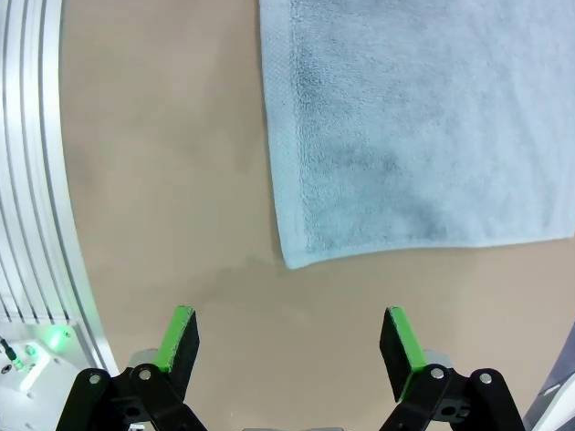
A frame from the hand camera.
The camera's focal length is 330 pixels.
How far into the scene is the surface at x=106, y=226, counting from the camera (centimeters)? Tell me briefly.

The depth is 20.2 centimeters.

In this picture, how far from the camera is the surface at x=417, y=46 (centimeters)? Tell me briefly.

The depth is 19.6 centimeters.

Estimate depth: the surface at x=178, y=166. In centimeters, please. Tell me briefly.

19.9 centimeters or so.

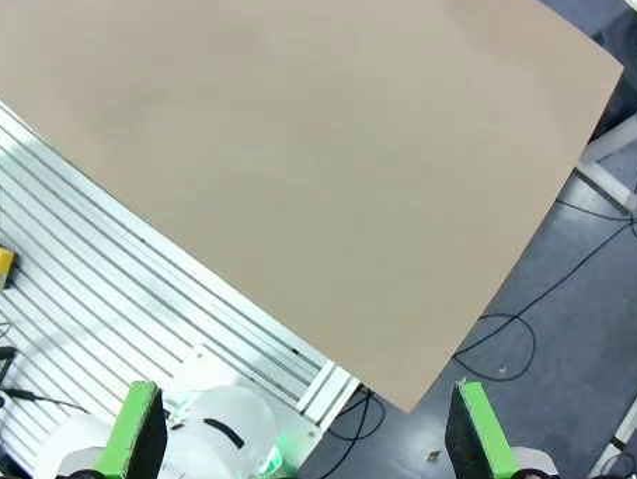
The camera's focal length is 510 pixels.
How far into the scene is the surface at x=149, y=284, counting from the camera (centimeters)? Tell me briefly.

The depth is 78.3 centimeters.

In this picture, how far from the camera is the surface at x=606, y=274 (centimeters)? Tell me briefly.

The depth is 147.8 centimeters.

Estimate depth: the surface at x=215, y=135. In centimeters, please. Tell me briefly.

65.8 centimeters or so.

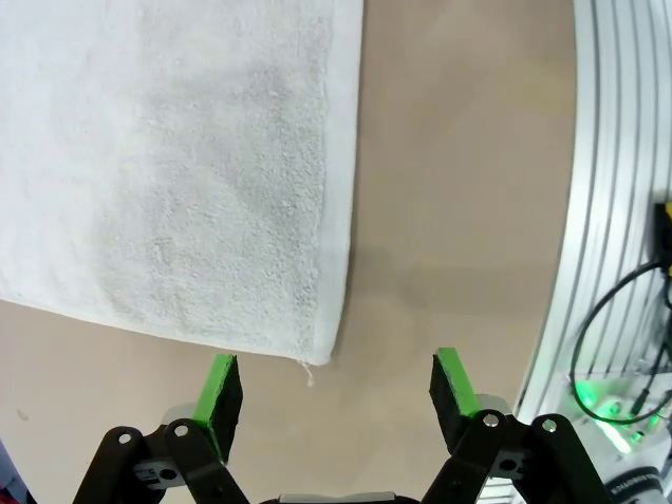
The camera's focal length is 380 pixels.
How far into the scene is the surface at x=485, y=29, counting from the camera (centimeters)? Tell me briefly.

The depth is 18.4 centimeters.

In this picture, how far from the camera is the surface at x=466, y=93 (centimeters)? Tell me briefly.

The depth is 19.6 centimeters.

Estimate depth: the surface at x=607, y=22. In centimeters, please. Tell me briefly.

27.8 centimeters or so.

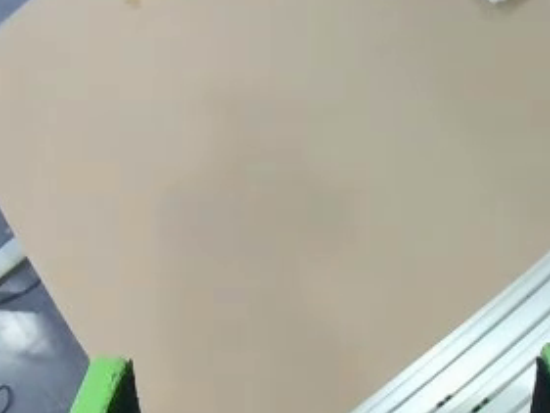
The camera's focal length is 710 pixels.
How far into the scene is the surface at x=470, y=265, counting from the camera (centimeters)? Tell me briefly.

The depth is 64.6 centimeters.

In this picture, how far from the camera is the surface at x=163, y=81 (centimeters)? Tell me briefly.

The depth is 74.9 centimeters.

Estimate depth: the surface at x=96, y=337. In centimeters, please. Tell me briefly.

70.6 centimeters or so.

